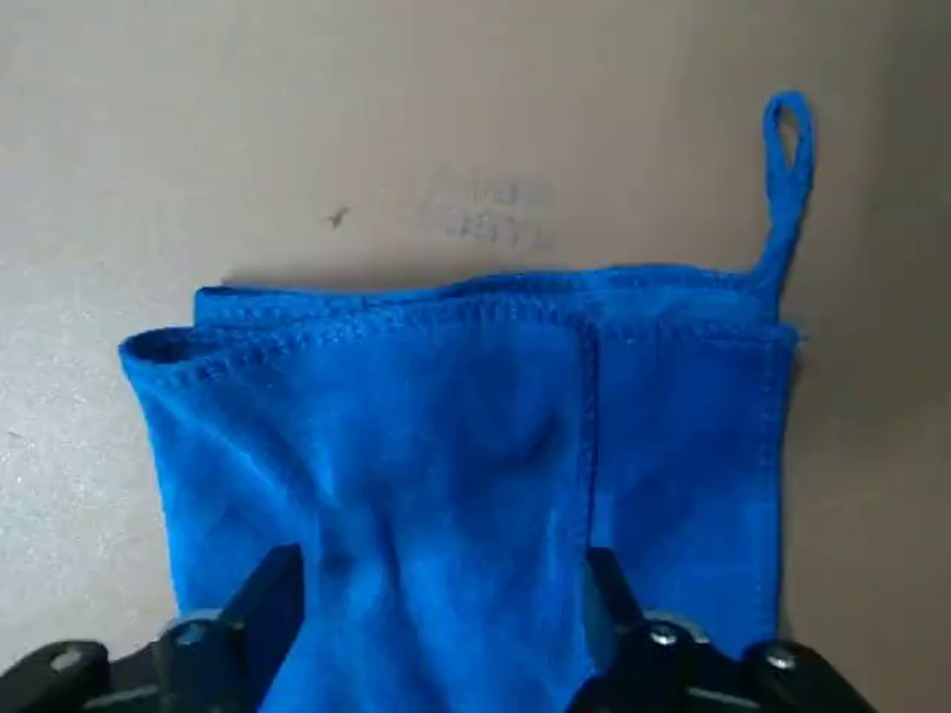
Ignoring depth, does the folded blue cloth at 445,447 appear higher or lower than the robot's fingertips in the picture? Higher
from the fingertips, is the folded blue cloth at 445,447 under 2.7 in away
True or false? True
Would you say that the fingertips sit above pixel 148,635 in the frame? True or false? True
